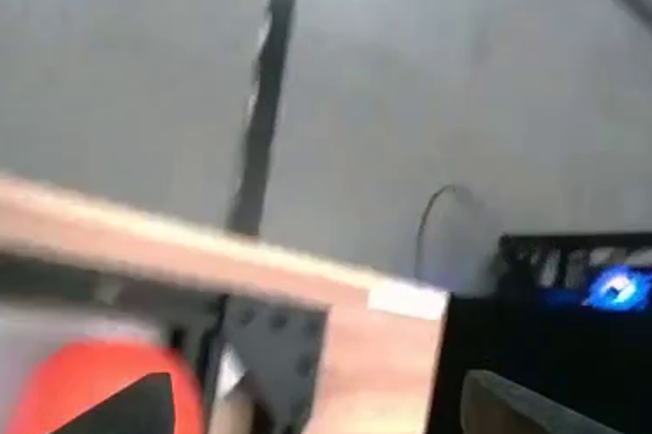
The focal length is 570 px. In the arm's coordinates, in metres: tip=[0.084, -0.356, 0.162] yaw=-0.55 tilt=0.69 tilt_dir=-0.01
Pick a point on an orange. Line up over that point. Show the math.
Orange: at (76, 396)
Spot straight below the gripper: (117, 346)
Offset right in the picture ≈ -0.016 m
Offset up in the picture ≈ -0.014 m
Picture right, in the arm's axes = (cos(yaw), sin(yaw)) = (cos(-0.55), sin(-0.55)) = (0.853, -0.523)
Picture up, in the arm's axes = (-sin(yaw), cos(yaw)) = (0.523, 0.853)
Move = offset right · picture right + offset up · picture up = -0.016 · (0.853, -0.523) + (-0.014) · (0.523, 0.853) = (-0.021, -0.004) m
Goal = tip + move = (0.084, -0.356) + (-0.021, -0.004) = (0.063, -0.360) m
Distance to move = √((-0.021)² + (-0.004)²) = 0.021 m
Already lined up (within 0.02 m)? 0.021 ≥ 0.02, so no
